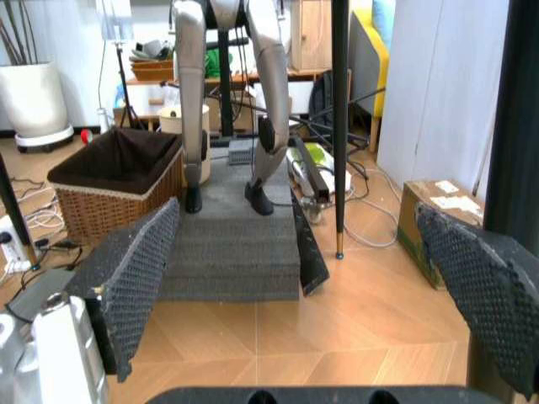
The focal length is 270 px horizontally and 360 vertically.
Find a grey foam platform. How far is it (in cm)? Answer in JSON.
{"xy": [232, 252], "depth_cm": 98.5}
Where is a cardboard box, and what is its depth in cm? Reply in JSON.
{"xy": [446, 195], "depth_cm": 104.8}
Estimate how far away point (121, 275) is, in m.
0.077
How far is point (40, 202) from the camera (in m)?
1.575
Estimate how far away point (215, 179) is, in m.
1.452
